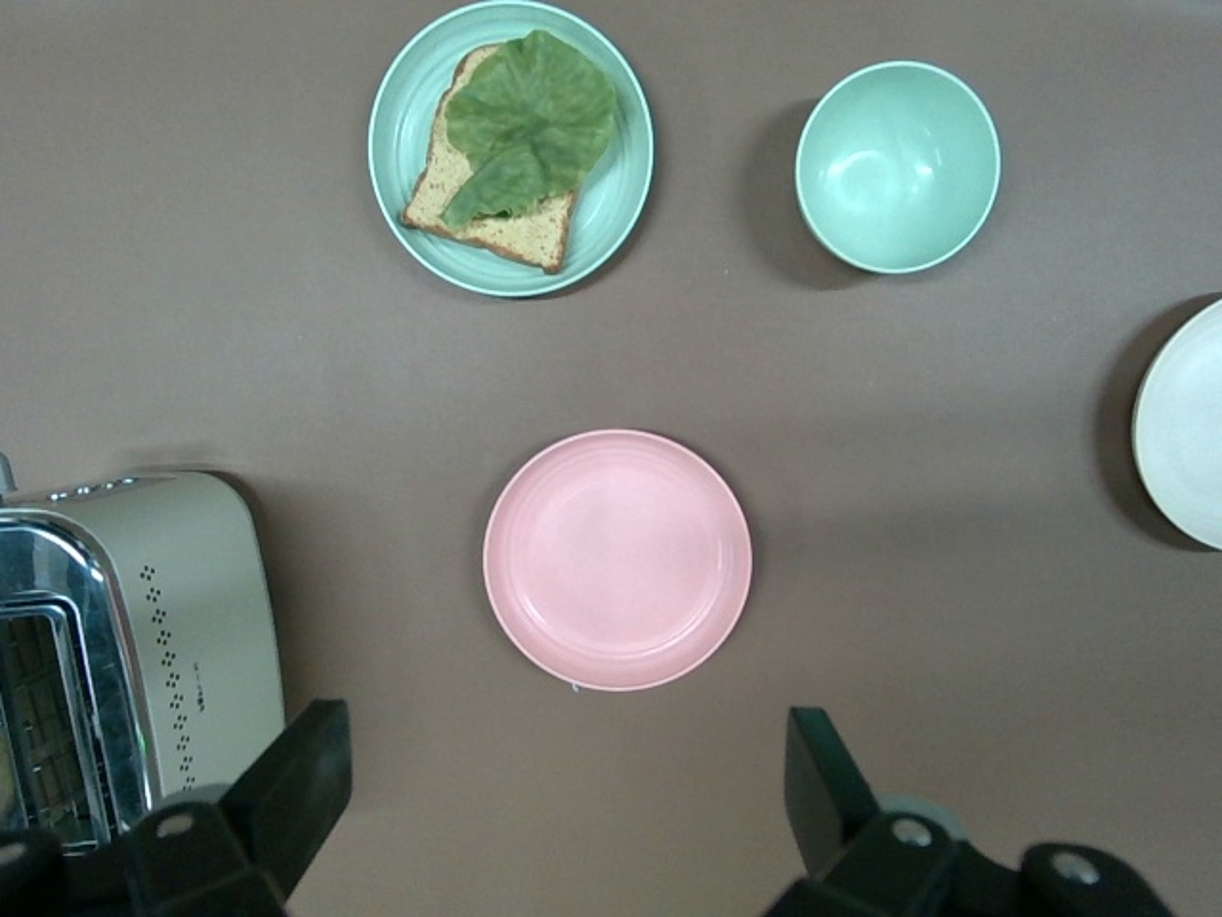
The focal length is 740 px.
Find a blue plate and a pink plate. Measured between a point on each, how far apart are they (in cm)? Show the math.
Blue plate: at (422, 71), depth ≈ 51.6 cm
Pink plate: at (617, 545), depth ≈ 56.5 cm
Gap across the image ≈ 36.4 cm
Depth gap = 56.5 - 51.6 = 4.9 cm
Straight-line distance = √(gap across the image² + depth gap²) = √(36.4² + 4.9²) = 36.7 cm
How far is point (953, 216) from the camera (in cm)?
50.4
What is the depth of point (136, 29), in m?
0.522
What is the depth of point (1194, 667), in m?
0.575
